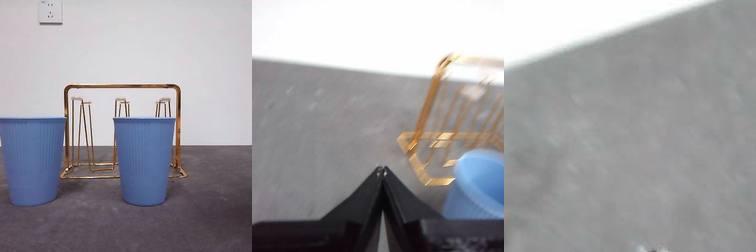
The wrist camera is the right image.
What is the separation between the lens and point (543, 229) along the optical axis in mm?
410

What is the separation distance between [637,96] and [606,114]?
3.9cm

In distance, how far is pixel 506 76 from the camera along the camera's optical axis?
2.443 feet

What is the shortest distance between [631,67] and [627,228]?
29.0cm

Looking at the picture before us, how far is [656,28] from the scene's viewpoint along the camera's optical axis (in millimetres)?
721

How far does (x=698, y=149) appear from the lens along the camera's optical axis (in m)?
0.438

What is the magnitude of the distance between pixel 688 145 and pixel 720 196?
8.1 cm

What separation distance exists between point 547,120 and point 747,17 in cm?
26.5

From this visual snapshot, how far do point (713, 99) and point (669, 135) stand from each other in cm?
6.2

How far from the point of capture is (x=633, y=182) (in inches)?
16.77

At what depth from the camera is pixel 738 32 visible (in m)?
0.619

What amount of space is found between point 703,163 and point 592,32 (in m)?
0.406

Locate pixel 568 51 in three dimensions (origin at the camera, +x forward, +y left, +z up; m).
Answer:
(0.760, 0.084, 0.102)

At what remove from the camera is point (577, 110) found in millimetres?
580

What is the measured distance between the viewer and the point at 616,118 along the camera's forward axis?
0.533m

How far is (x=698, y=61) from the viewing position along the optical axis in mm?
588

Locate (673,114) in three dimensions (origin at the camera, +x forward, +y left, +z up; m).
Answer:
(0.503, -0.040, 0.011)

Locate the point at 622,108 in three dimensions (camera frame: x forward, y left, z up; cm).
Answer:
(54.8, 0.7, 1.8)
